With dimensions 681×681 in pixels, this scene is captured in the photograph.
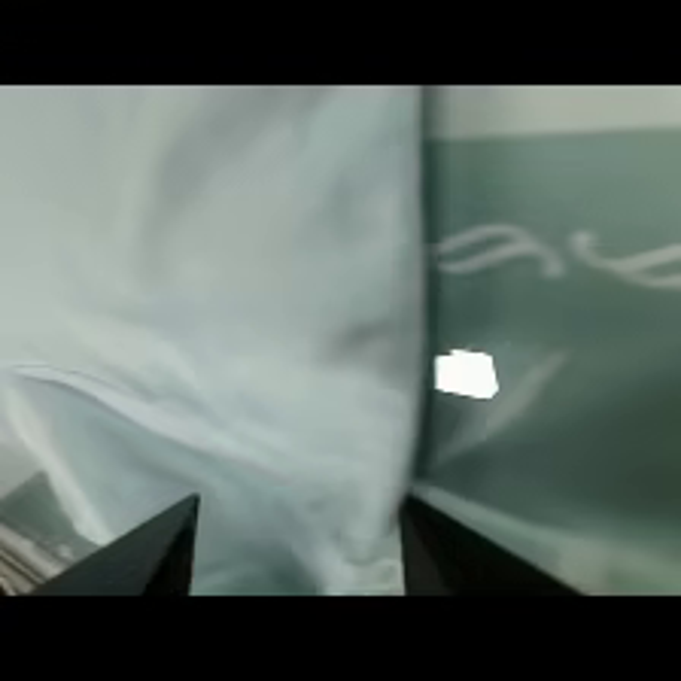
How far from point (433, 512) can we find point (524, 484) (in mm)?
33

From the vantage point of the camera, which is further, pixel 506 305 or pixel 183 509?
pixel 183 509

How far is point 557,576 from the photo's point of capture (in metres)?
0.162

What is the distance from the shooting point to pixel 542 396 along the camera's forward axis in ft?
0.433

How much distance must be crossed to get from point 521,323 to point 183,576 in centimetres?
10.4

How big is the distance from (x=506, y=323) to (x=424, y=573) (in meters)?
0.075

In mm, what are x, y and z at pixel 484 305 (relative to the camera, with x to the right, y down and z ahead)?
(35, -13, 127)

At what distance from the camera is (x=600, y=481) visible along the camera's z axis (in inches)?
5.37

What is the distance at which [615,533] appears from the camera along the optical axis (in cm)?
14.2

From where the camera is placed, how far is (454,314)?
133 mm

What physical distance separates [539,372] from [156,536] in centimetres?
9.1

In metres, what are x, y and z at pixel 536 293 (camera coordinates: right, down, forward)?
(0.041, -0.015, 0.119)

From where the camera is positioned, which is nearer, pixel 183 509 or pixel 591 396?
pixel 591 396

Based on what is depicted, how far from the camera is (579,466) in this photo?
0.450 ft

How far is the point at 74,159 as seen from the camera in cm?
17.6

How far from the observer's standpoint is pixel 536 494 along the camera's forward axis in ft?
0.488

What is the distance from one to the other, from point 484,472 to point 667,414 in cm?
4.4

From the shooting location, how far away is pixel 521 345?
0.419ft

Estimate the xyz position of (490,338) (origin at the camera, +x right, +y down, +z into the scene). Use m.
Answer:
(0.037, -0.007, 0.131)

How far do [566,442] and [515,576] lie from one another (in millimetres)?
29

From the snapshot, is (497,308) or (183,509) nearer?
(497,308)
